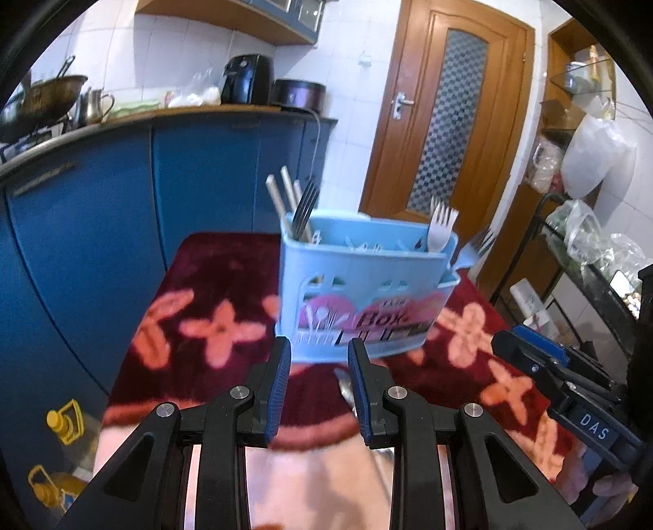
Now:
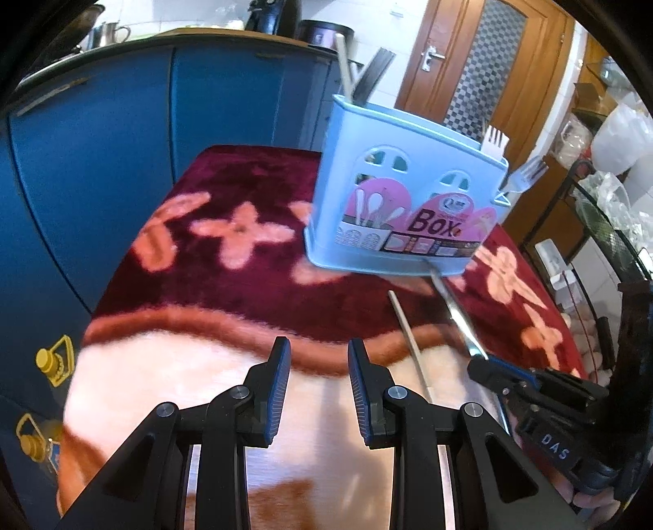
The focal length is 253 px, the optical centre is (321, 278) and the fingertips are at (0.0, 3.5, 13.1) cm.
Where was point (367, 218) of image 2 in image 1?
[319, 325]
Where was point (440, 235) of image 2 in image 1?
[389, 324]
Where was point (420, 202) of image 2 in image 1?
[363, 307]
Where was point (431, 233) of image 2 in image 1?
[380, 325]
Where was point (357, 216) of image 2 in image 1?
[310, 325]
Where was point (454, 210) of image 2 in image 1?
[396, 307]
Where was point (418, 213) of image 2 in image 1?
[362, 315]
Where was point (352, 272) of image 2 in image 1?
[315, 363]
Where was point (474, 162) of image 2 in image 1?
[410, 265]
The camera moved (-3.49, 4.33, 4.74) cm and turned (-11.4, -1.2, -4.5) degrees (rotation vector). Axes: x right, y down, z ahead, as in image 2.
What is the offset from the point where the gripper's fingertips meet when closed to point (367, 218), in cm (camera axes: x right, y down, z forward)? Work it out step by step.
In image 1: (319, 325)
Lens distortion: small
With the camera's turn undone = (319, 325) rotated by (11.4, 1.2, 4.5) degrees = (323, 274)
Parallax in y = 274 - 218 = 56 px
Pixels from centre = 274 - 278 = -4 px
Depth = (focal length * move down - pixels from centre * move ahead) / parallax = (253 * 4.33 - (-4) * 4.74) / 56 = (1095.49 - (-18.96)) / 56 = 1114.45 / 56 = 19.9 cm
Right of the camera: about 3.8 cm
Down from the camera: about -4.9 cm
From the fingertips = (right, down, depth) - fingertips = (3.8, -4.9, 19.9) - (0.0, 3.5, 13.1) = (3.8, -8.4, 6.8) cm
Is that point where the fingertips would close? no
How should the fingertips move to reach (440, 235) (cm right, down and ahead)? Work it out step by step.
In image 1: (389, 324)
Lens distortion: too large to triangulate
Depth: about 21.0 cm
Right of the camera: about 10.8 cm
Down from the camera: about -4.0 cm
From the fingertips = (right, down, depth) - fingertips = (10.8, -4.0, 21.0) - (0.0, 3.5, 13.1) = (10.8, -7.5, 7.9) cm
Is that point where the fingertips would close? no
